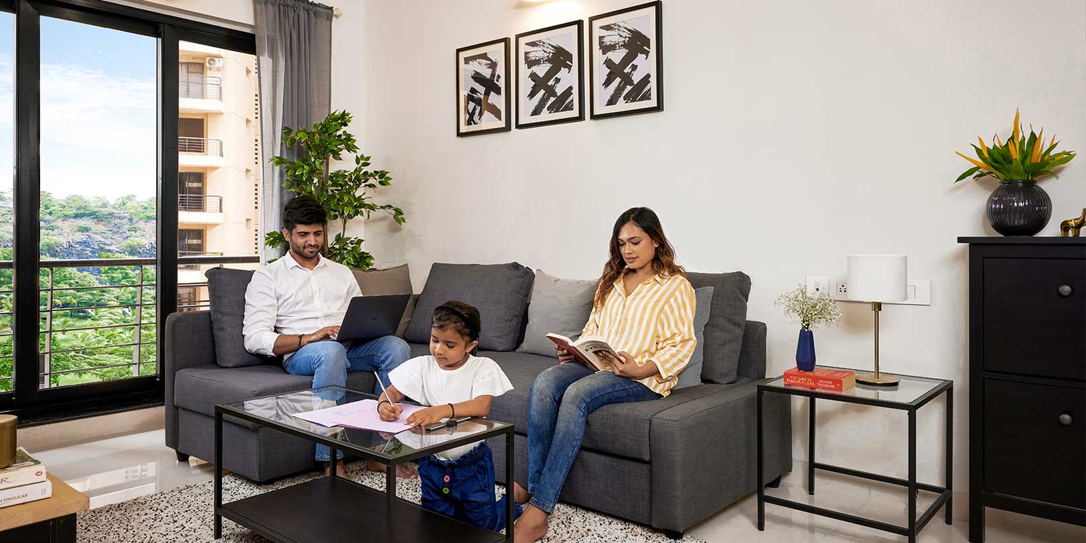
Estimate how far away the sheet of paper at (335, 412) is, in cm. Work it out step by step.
Opposite edges: (295, 417), (376, 402)
Real span ≈ 24.3 cm
Apparent span = √((376 - 295)² + (417 - 402)²) = 82 px
Focal length ≈ 740 px
Distance from the camera = focal length × real span / apparent span = 740 × 24.3 / 82 = 219.3 cm
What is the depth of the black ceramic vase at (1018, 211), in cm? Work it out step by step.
Opposite edges: (985, 208), (1051, 208)
Real span ≈ 21.7 cm
Apparent span = 1051 - 985 = 66 px
Distance from the camera = focal length × real span / apparent span = 740 × 21.7 / 66 = 243.3 cm
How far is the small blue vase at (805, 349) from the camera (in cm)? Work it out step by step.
Opposite edges: (805, 327), (805, 371)
Real span ≈ 15.8 cm
Apparent span = 371 - 327 = 44 px
Distance from the camera = focal length × real span / apparent span = 740 × 15.8 / 44 = 265.7 cm
